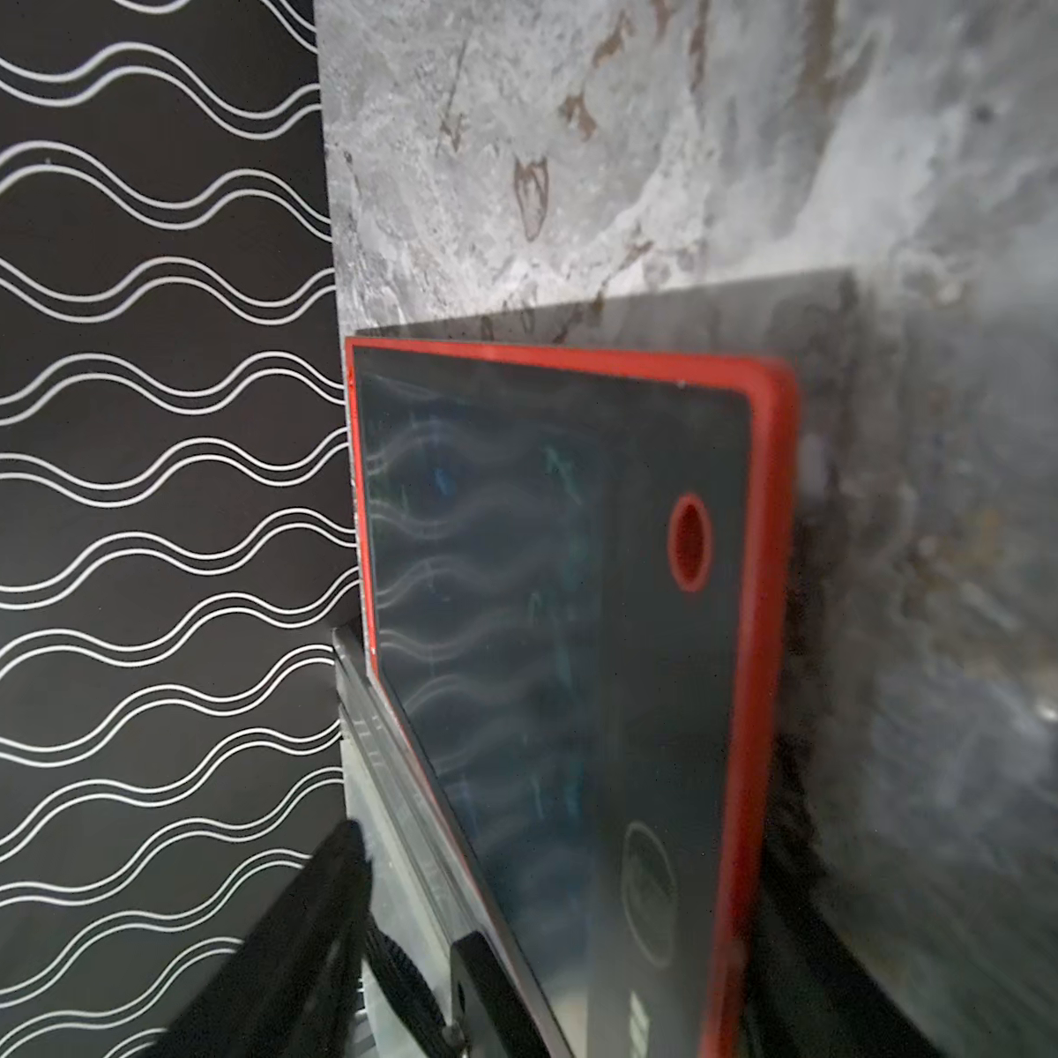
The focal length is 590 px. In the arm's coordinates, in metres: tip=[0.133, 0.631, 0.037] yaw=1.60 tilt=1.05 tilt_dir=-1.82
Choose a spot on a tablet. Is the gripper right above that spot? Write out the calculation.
Tablet: pixel (572, 487)
Going straight down, the gripper lands at: (615, 829)
Offset right in the image ~ -0.014 m
Offset up in the image ~ 0.053 m
Image right, in the arm's axes = (cos(yaw), sin(yaw)) = (cos(1.60), sin(1.60)) = (-0.029, 1.000)
Image up, in the arm's axes = (-sin(yaw), cos(yaw)) = (-1.000, -0.029)
Move = offset right * image right + offset up * image up = -0.014 * (-0.029, 1.000) + 0.053 * (-1.000, -0.029) = (-0.053, -0.016) m
Target = tip + move = (0.133, 0.631) + (-0.053, -0.016) = (0.080, 0.615) m
Length of the move = sqrt((-0.053)**2 + (-0.016)**2) = 0.055 m
Lined up (within 0.02 m)? 0.055 >= 0.02, so no
